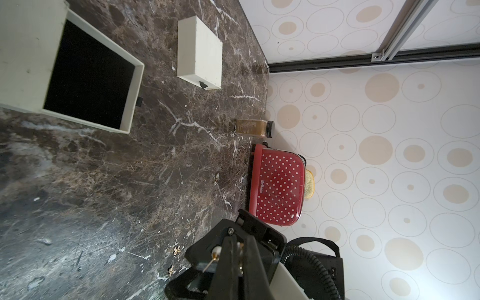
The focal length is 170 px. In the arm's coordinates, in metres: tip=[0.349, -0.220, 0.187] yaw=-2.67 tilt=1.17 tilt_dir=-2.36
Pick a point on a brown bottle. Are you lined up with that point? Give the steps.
Brown bottle: at (259, 128)
Going straight down, the gripper lands at: (75, 191)
Offset right in the picture ≈ 0.356 m
Offset up in the picture ≈ 0.037 m
Picture right, in the arm's axes = (cos(yaw), sin(yaw)) = (cos(-2.67), sin(-2.67)) = (-0.891, -0.454)
Picture up, in the arm's axes = (-sin(yaw), cos(yaw)) = (0.454, -0.891)
Move = offset right × picture right + offset up × picture up = 0.356 × (-0.891, -0.454) + 0.037 × (0.454, -0.891) = (-0.300, -0.195) m
New position = tip + move = (0.349, -0.220) + (-0.300, -0.195) = (0.049, -0.415) m
Length of the move = √((-0.300)² + (-0.195)²) = 0.358 m
Lined up (within 0.02 m)? 0.358 ≥ 0.02, so no
